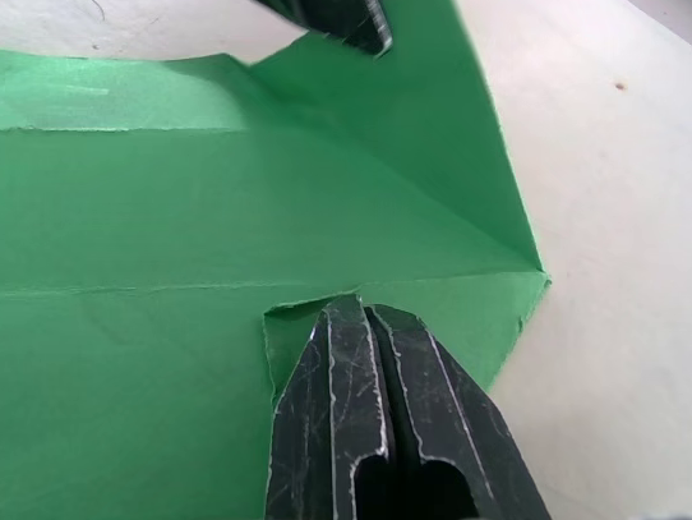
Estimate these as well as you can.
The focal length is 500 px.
Q: What's the camera's distance to the point at [134, 420]?
A: 87 mm
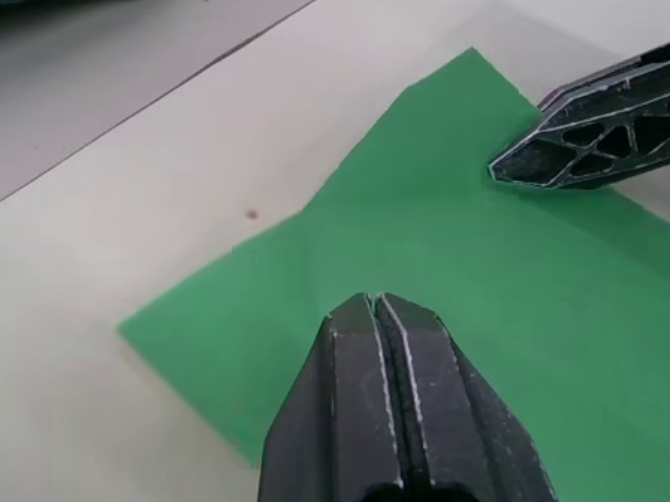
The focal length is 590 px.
Q: What's the camera's distance to the point at [589, 202]?
A: 168 mm
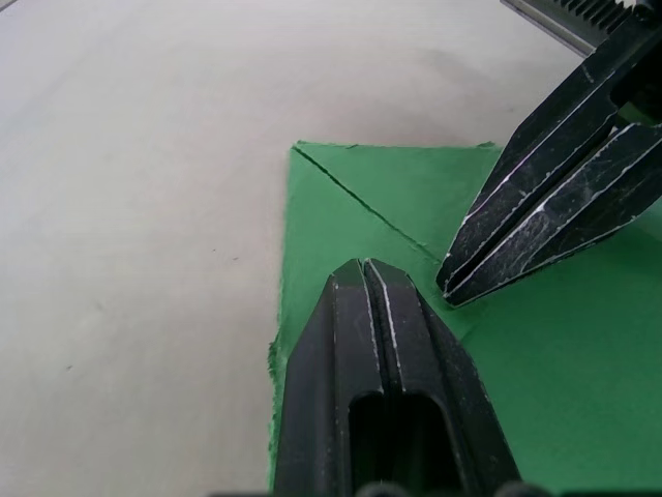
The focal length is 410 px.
Q: What's the camera's distance to the point at [289, 373]?
A: 64 mm
